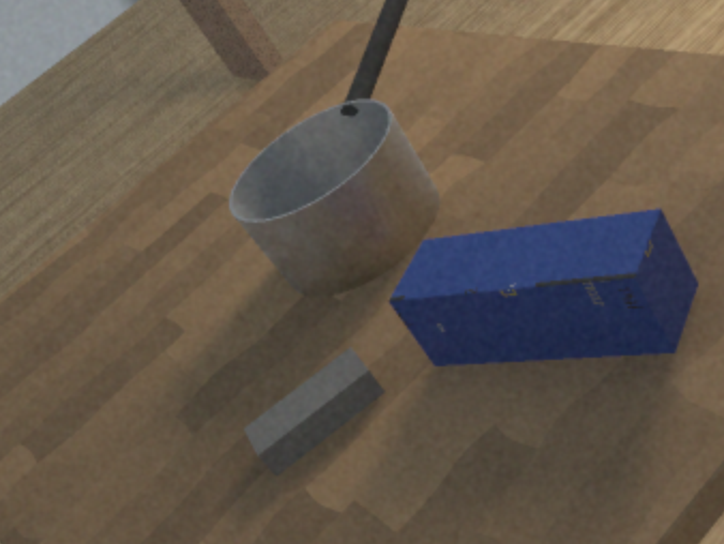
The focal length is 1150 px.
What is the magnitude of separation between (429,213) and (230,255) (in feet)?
0.854

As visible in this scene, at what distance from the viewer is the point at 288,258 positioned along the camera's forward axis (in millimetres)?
1031

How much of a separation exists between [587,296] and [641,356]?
6.1 cm

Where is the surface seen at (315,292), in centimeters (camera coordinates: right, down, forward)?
(-4.1, 1.8, 105.3)

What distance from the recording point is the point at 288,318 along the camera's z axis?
1.058 m

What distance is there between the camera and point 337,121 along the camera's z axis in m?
1.119

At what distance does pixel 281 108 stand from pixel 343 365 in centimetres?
61.1

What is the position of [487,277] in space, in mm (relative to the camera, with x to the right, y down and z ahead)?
(87, 4, 804)

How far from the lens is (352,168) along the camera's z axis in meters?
1.150

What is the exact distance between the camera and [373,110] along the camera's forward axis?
1.085 m

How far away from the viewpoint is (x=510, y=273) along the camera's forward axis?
2.601 feet

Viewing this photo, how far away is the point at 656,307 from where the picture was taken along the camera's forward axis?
2.419ft

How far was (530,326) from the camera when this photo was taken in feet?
2.623

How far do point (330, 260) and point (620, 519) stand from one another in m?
0.416

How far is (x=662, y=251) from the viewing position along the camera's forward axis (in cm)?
75.2

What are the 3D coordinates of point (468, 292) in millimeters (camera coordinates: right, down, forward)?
(74, 14, 803)
